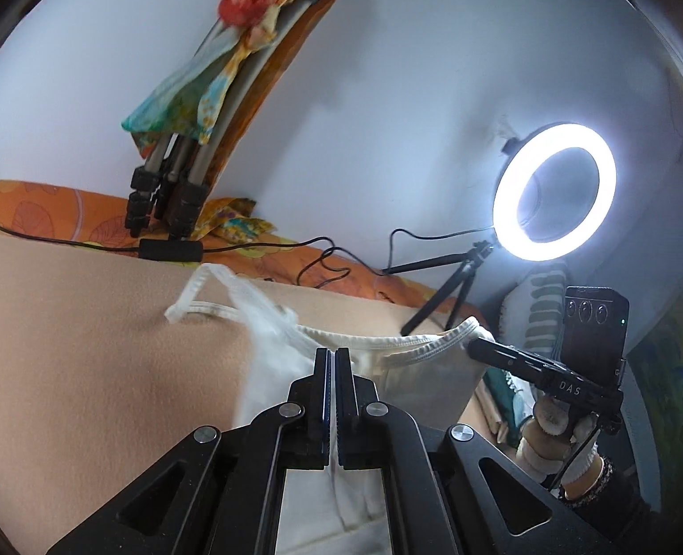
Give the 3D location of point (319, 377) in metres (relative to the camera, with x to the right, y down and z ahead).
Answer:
(-0.008, 0.035, 0.092)

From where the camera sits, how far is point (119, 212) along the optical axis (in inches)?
8.99

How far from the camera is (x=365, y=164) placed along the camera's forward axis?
1.122 ft

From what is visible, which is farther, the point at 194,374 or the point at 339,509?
the point at 194,374

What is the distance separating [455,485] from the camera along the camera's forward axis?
45mm

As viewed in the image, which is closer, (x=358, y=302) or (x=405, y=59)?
(x=405, y=59)

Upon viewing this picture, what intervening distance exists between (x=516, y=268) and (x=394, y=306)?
0.59 metres

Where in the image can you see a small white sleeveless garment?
[427,372]

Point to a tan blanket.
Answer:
[94,345]

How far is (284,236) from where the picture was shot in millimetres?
391

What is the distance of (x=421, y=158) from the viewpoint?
0.36 metres

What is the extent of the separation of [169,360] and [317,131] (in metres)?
0.28

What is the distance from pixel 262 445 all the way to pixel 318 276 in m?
0.32

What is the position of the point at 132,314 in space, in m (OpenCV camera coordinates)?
(-0.173, 0.029, 0.175)

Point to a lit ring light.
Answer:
(555, 190)

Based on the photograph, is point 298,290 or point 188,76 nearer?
point 188,76

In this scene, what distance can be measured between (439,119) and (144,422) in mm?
453

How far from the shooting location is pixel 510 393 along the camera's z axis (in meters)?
0.42

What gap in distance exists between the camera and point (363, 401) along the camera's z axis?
8.0 cm

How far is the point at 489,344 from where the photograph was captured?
0.19 metres
